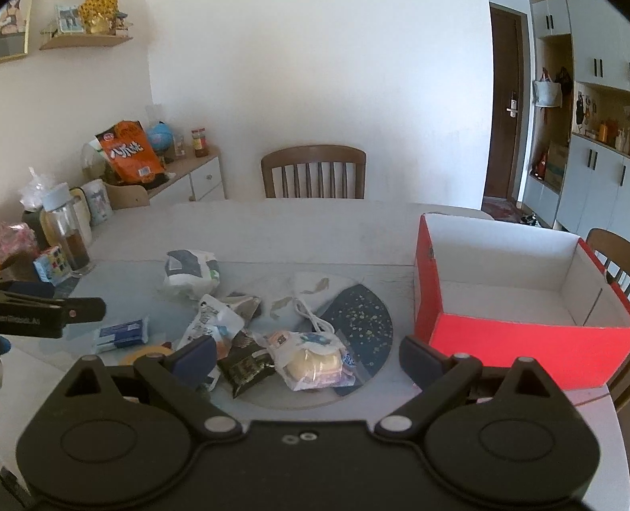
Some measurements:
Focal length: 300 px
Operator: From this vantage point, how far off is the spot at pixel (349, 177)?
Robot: 129.3 cm.
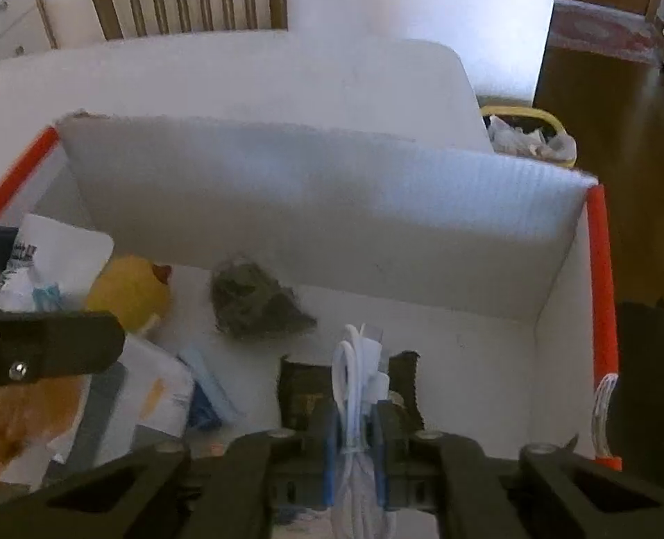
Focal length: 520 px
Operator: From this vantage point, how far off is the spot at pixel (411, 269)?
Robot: 26.6 cm.
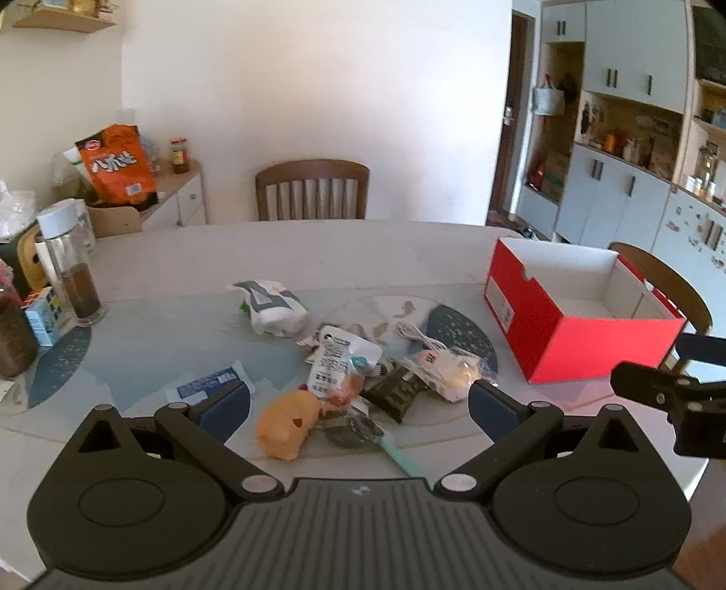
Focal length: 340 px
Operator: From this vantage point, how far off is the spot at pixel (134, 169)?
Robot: 67.4 cm.
